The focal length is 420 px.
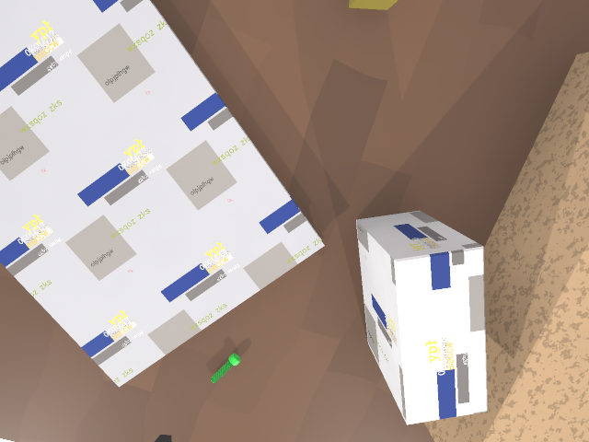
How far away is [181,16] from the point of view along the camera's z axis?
203 mm

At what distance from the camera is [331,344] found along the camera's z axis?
0.25 metres

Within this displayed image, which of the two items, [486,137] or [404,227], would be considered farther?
[486,137]

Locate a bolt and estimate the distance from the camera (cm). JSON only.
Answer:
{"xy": [225, 367], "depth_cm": 24.2}

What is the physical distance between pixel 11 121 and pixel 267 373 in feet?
0.61

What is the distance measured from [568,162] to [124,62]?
0.21 metres

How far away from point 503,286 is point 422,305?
0.232ft

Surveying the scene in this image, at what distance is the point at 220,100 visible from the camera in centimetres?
20.2

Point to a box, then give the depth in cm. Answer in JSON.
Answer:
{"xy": [425, 314], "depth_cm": 17.0}

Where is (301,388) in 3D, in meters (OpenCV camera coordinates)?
(0.004, 0.100, 0.254)

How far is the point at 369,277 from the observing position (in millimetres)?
217

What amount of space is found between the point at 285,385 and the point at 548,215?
17.0 cm

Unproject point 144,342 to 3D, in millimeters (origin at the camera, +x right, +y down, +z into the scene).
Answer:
(-81, 65, 227)

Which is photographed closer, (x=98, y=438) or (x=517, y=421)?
(x=517, y=421)

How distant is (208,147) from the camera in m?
0.21

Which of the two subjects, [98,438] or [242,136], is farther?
[98,438]

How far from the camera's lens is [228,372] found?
0.25m

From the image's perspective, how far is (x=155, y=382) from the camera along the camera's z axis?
24.6 cm

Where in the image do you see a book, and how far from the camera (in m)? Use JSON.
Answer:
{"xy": [130, 182], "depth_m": 0.208}

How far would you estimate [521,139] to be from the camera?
9.00 inches
